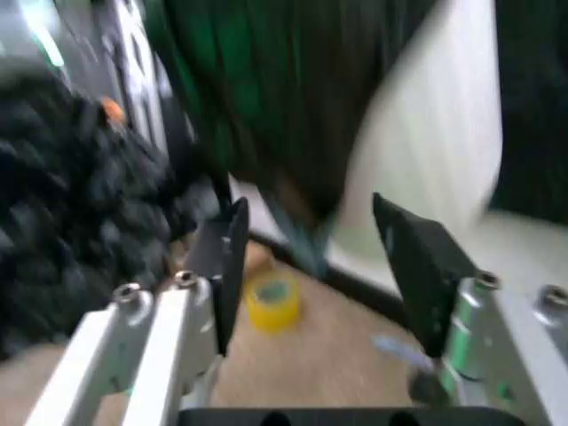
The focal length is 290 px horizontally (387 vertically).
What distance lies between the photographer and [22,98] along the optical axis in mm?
568

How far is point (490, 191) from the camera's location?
1.237 ft

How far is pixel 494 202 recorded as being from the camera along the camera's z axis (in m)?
0.38

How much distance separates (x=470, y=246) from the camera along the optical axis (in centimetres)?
41.7

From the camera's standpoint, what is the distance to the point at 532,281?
1.226ft

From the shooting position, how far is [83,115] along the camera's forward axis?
2.307ft

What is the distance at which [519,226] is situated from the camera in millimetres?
363
